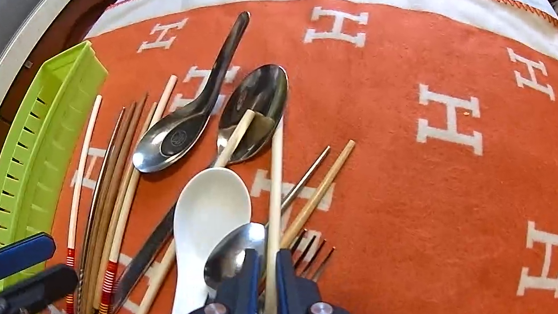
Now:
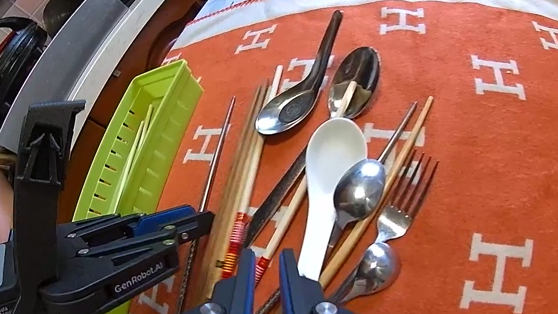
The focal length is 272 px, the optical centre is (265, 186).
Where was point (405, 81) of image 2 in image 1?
[323, 112]
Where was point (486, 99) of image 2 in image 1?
[428, 150]
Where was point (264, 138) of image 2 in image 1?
[139, 174]
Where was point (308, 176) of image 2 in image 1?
[176, 239]
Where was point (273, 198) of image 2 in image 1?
[146, 251]
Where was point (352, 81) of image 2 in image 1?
[249, 110]
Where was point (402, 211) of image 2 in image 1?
hidden
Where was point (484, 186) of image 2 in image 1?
[400, 271]
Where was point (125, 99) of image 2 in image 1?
[26, 101]
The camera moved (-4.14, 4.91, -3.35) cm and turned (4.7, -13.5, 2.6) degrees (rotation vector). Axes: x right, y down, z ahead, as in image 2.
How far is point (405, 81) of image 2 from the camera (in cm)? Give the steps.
In image 1: (323, 112)
Lens distortion: too large to triangulate
Estimated depth ≈ 18.4 cm
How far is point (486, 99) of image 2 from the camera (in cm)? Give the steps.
In image 1: (428, 150)
Lens distortion: too large to triangulate
Estimated depth ≈ 14.5 cm
